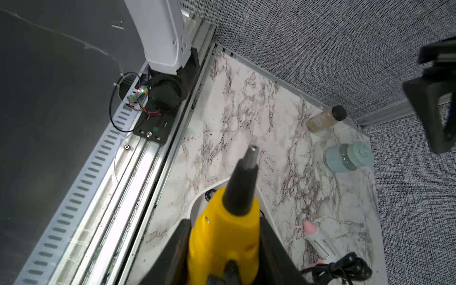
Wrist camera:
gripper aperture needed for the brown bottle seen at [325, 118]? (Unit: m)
0.051m
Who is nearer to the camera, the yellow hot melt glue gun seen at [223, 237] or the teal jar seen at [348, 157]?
The yellow hot melt glue gun
